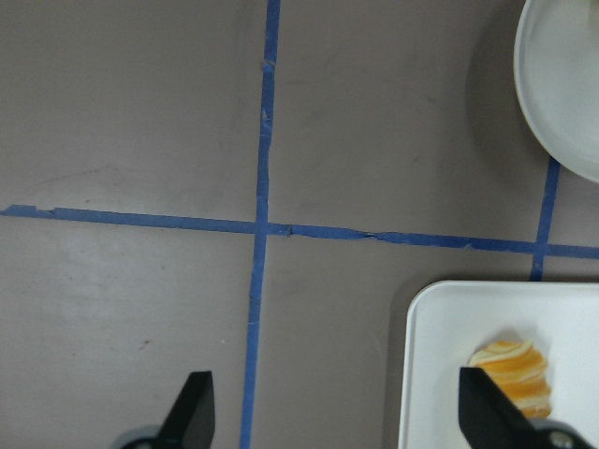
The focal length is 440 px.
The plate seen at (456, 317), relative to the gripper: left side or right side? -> right
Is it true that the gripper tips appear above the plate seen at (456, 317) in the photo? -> no
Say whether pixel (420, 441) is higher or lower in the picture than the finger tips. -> lower
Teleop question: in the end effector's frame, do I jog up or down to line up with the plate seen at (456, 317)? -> down
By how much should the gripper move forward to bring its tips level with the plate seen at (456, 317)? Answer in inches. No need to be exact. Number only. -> 8
